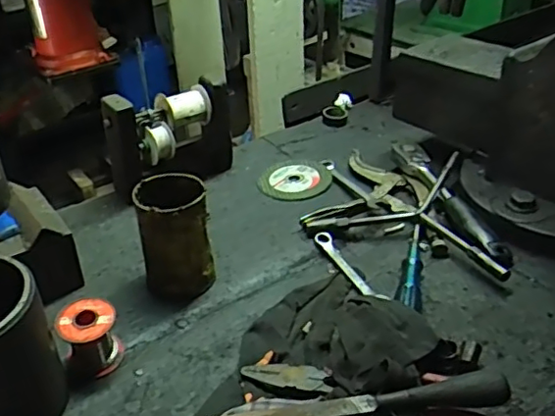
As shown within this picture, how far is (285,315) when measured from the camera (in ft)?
1.956

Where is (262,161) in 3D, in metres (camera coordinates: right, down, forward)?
(-0.023, -0.070, 0.894)

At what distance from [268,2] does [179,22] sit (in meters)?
0.323

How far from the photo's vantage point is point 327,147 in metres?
0.935

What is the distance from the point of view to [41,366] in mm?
454

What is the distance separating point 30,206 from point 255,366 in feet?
0.993

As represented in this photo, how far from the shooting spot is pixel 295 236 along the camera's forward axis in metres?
0.719

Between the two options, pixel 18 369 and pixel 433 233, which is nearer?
pixel 18 369

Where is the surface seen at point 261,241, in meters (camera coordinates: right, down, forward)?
(-0.020, 0.041, 0.713)

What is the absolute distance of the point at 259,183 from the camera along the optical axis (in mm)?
839

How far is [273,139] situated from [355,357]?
518 mm

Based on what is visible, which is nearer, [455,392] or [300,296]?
[455,392]

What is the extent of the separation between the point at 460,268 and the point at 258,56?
0.570m

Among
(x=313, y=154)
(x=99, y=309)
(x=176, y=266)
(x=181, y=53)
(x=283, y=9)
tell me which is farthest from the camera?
(x=181, y=53)

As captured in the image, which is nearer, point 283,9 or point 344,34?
point 283,9

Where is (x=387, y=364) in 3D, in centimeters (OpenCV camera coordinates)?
(9.1, 13.0, 49.6)

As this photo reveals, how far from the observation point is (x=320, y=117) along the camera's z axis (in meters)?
1.021

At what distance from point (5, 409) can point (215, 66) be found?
104.0 cm

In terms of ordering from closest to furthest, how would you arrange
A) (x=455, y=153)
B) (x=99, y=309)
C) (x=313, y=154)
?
(x=99, y=309) < (x=455, y=153) < (x=313, y=154)

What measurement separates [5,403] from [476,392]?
1.194ft

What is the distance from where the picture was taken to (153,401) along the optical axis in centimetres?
51.7

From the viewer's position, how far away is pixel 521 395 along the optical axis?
0.514 meters

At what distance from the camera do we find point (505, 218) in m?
0.692
